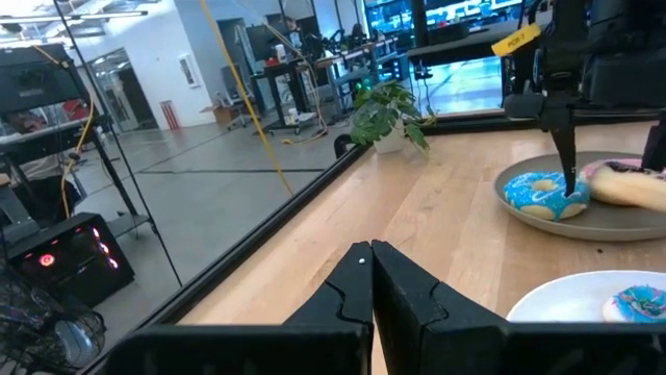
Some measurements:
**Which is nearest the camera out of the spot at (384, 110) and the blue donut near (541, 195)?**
the blue donut near (541, 195)

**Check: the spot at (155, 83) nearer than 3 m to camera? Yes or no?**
no

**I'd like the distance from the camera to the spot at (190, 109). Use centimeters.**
approximately 517.8 cm

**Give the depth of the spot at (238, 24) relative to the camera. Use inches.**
approximately 178.8 in

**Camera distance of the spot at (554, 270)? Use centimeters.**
approximately 30.5 cm

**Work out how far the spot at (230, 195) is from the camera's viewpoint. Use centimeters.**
approximately 290.6 cm

